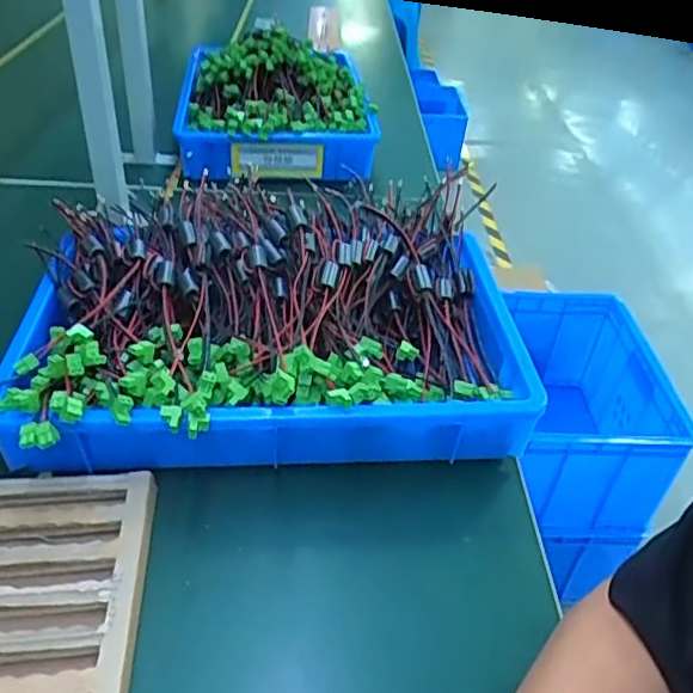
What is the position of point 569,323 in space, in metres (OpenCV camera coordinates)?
(0.413, -0.043, 1.278)

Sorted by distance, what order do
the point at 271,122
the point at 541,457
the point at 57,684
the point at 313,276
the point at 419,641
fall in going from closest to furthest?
1. the point at 57,684
2. the point at 419,641
3. the point at 313,276
4. the point at 271,122
5. the point at 541,457

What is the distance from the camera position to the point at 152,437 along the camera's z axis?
0.516m

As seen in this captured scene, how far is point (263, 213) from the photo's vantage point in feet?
2.189

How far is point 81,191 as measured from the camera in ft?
2.809

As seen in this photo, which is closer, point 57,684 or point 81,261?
point 57,684

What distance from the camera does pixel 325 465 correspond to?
1.868ft

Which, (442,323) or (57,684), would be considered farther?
(442,323)

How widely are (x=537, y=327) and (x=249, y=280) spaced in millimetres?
796

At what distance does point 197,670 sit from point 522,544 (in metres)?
0.255

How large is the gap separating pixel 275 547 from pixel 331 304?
207 millimetres

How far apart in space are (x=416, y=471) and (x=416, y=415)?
0.074m

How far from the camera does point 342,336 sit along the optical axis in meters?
0.587

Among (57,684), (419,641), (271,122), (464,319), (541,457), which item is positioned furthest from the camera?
(541,457)

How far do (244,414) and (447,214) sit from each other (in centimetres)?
33.6

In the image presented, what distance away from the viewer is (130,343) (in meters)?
0.543

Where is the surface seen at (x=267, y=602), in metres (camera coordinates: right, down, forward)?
(-0.055, 0.177, 0.477)

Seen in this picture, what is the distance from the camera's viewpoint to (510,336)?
59.7 centimetres

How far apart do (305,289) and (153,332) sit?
13.3cm

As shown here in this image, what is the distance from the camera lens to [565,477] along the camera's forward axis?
1.042 meters

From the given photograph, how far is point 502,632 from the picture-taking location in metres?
0.475

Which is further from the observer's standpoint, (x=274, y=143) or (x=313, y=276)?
(x=274, y=143)

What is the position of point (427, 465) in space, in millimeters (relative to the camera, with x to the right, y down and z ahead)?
(68, 100, 579)
